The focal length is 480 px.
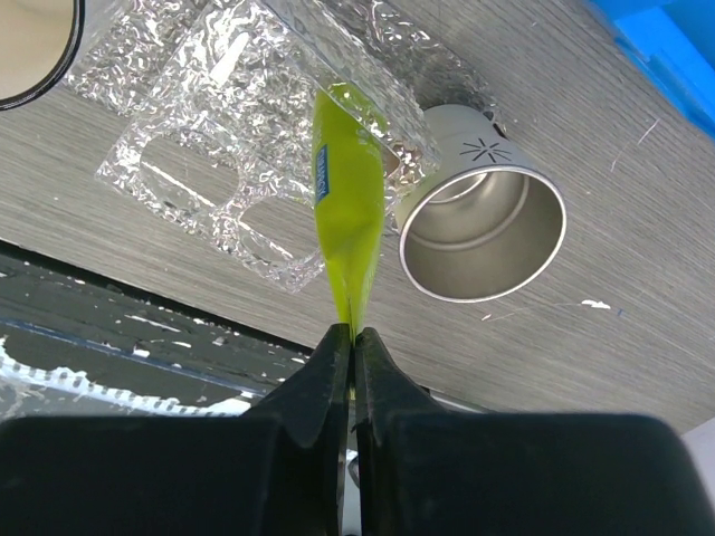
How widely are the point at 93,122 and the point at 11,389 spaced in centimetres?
25.7

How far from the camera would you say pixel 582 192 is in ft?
1.035

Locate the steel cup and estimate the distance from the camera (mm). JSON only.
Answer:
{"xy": [479, 218], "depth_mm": 285}

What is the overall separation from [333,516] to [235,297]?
0.298m

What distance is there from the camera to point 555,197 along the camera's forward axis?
0.685ft

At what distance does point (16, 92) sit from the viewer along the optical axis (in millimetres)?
149

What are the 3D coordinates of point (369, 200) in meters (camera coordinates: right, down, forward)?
(0.004, -0.021, 0.154)

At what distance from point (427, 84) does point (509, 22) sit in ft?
0.163

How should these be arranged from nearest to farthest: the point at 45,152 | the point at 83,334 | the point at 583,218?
the point at 45,152 → the point at 583,218 → the point at 83,334

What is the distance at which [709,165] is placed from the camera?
31.1 centimetres

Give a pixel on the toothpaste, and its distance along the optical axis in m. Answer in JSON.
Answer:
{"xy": [349, 211], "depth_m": 0.152}

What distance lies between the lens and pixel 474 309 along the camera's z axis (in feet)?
1.243

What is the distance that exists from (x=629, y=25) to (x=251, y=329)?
0.987 feet

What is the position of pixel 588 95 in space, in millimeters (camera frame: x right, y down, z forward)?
(131, -98, 272)

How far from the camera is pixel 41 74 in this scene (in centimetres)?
14.7

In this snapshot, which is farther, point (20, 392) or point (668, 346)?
point (668, 346)

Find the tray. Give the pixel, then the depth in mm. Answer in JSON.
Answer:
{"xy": [194, 158], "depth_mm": 270}

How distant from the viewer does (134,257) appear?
0.317 m

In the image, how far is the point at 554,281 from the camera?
0.367 metres

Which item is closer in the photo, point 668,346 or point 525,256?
point 525,256
